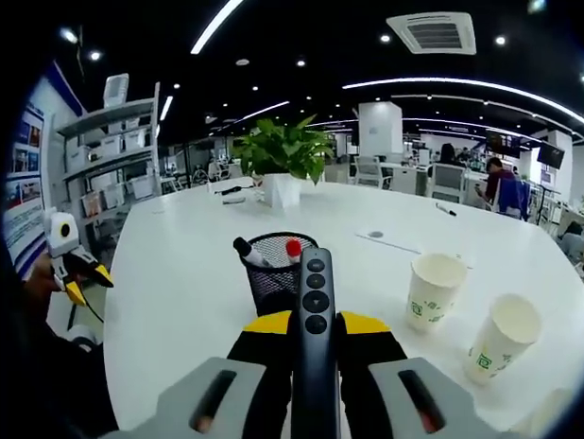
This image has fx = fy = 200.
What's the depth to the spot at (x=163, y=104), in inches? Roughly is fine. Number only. 137
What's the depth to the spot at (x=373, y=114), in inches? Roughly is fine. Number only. 180
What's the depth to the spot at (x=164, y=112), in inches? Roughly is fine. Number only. 149
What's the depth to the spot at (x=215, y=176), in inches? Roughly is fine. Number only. 236
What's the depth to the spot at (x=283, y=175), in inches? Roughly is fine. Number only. 27
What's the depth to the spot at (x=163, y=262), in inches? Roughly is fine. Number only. 15
